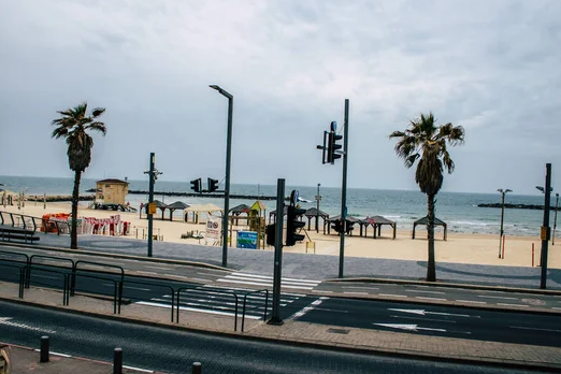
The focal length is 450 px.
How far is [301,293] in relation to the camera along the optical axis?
20.6 m

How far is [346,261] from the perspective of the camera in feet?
98.5

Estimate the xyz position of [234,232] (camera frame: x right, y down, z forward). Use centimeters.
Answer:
(-510, 511, 5097)

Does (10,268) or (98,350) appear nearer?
(98,350)

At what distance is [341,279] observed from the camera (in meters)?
23.9

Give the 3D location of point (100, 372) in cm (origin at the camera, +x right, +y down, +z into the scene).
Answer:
(-386, 398, 987)

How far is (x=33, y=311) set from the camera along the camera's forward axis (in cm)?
1487

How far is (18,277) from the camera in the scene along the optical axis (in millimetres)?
20032

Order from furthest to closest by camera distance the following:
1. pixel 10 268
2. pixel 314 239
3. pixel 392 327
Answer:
pixel 314 239, pixel 10 268, pixel 392 327

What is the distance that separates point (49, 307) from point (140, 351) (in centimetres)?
546

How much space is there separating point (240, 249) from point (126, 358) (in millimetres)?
23506

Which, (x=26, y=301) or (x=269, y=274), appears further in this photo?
(x=269, y=274)

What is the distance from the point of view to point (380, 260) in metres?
31.2

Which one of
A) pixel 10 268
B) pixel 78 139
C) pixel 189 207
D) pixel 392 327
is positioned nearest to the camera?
pixel 392 327

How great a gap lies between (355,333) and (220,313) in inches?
191

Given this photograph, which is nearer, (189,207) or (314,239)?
(314,239)

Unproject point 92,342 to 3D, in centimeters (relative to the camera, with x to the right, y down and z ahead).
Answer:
(-496, 411, 1217)

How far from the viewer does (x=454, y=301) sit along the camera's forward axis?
19.6 m

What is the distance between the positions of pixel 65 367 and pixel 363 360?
706 cm

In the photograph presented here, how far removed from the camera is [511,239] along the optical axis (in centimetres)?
6038

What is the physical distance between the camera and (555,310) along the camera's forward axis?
18351 millimetres

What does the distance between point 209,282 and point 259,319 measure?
7045mm

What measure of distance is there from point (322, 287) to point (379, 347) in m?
9.90
